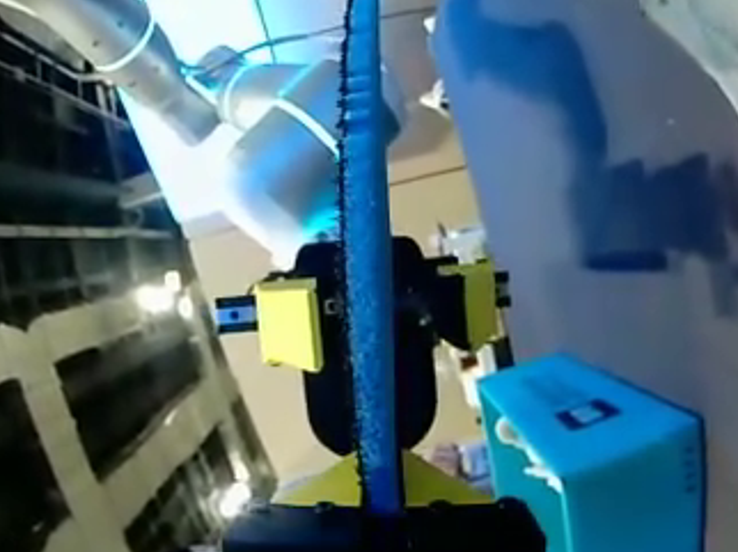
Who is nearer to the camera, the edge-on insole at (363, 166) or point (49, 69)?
the edge-on insole at (363, 166)

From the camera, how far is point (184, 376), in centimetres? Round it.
549 centimetres

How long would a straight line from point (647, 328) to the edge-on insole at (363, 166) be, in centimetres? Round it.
42 centimetres

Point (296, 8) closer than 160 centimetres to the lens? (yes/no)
no

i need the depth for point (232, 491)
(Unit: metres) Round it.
5.82 metres

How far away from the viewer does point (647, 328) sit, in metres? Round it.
0.41 metres

